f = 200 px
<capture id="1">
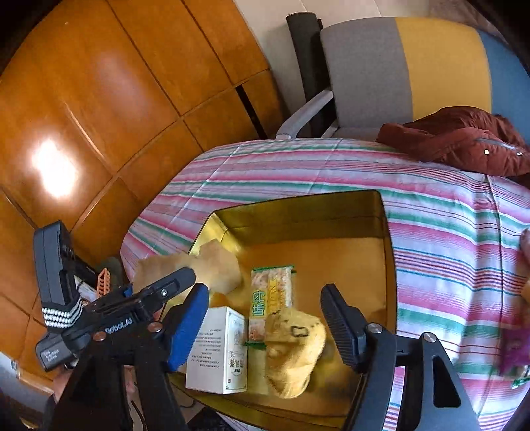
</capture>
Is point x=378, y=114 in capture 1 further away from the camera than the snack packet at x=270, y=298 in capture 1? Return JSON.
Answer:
{"answer": true}
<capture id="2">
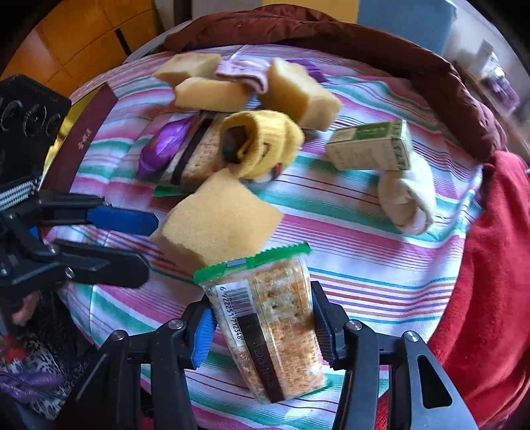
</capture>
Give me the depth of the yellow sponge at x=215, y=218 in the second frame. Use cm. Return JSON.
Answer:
{"answer_cm": 12.1}
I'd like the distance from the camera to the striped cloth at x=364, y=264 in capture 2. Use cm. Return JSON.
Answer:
{"answer_cm": 14.6}
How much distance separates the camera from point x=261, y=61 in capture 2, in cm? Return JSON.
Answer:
{"answer_cm": 17.1}
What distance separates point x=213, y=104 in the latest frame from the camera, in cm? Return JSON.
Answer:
{"answer_cm": 15.6}
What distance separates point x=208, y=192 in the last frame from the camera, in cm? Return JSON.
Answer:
{"answer_cm": 12.5}
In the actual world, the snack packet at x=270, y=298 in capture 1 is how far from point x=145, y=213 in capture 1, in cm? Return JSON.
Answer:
{"answer_cm": 60.2}
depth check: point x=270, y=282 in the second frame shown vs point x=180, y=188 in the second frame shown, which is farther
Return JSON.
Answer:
{"answer": "point x=180, y=188 in the second frame shown"}
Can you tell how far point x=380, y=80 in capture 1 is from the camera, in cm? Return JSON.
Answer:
{"answer_cm": 55.9}
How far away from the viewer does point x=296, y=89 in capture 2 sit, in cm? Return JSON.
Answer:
{"answer_cm": 14.2}
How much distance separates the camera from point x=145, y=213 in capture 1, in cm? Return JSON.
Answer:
{"answer_cm": 63.0}
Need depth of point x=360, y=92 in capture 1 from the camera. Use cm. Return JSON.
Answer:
{"answer_cm": 66.0}
